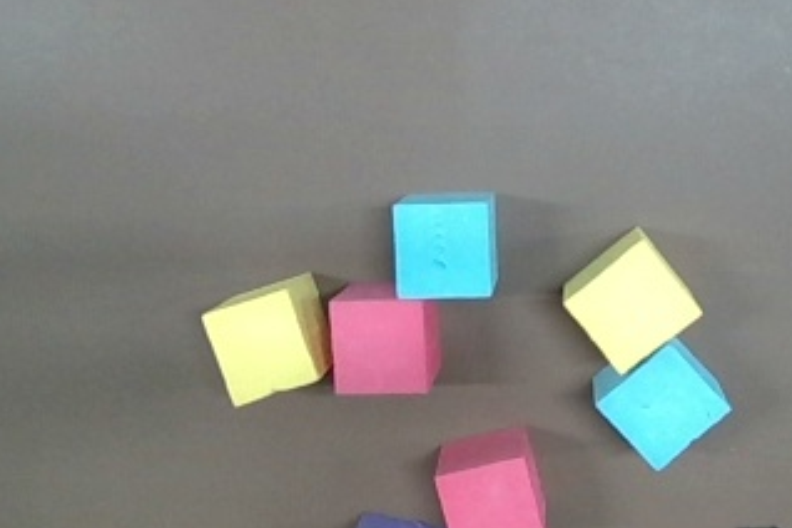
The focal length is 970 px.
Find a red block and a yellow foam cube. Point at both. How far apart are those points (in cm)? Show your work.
Red block: at (491, 494), depth ≈ 60.2 cm
Yellow foam cube: at (628, 300), depth ≈ 58.5 cm
Difference in the image plane ≈ 14.9 cm
Depth difference = 60.2 - 58.5 = 1.7 cm
Straight-line distance = √(difference in the image plane² + depth difference²) = √(14.9² + 1.7²) = 15.0 cm
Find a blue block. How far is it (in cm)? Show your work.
Position in the image: (668, 399)
Opposite edges: (621, 429), (701, 361)
Size in the image = √((701 - 621)² + (429 - 361)²) = 105 px
Real size ≈ 6.4 cm
Depth = focal length × real size / size in the image = 970 × 6.4 / 105 = 59.1 cm
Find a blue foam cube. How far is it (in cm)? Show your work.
Position in the image: (447, 245)
Opposite edges: (394, 245), (496, 245)
Size in the image = 496 - 394 = 102 px
Real size ≈ 6.3 cm
Depth = focal length × real size / size in the image = 970 × 6.3 / 102 = 59.9 cm
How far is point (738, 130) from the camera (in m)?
0.630
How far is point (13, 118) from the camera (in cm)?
65.7
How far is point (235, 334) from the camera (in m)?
0.593
